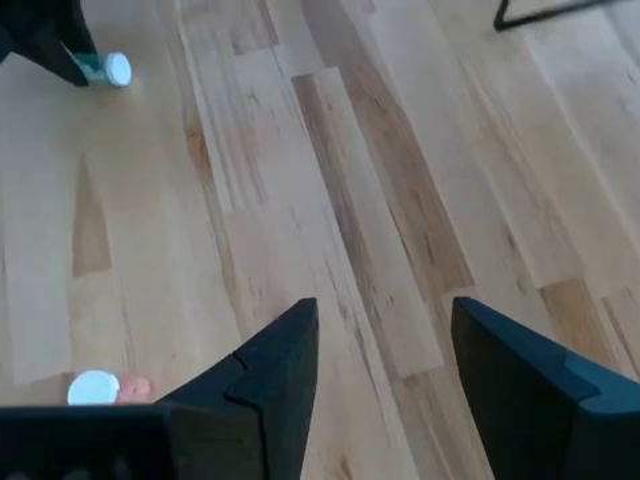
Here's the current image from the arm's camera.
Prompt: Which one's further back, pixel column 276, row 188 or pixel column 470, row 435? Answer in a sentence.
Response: When pixel column 276, row 188 and pixel column 470, row 435 are compared by camera distance, the farther is pixel column 276, row 188.

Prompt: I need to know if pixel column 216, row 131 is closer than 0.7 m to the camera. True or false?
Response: true

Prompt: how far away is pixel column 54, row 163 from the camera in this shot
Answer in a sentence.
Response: Relative to the camera, pixel column 54, row 163 sits at a depth of 0.385 m.

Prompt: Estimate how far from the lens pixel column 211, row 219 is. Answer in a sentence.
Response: Along the camera's viewing axis, pixel column 211, row 219 is 0.359 m out.

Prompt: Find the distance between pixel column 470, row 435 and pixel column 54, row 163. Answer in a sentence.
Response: Measured in 3D, the distance from pixel column 470, row 435 to pixel column 54, row 163 is 0.401 m.

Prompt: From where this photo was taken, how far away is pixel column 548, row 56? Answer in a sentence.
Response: Seen from the camera, pixel column 548, row 56 lies at a depth of 0.387 m.

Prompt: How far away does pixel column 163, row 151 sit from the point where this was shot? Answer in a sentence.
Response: Relative to the camera, pixel column 163, row 151 sits at a depth of 0.382 m.

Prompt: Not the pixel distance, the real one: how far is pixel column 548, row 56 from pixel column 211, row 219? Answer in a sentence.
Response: The actual distance between pixel column 548, row 56 and pixel column 211, row 219 is close to 0.340 m.

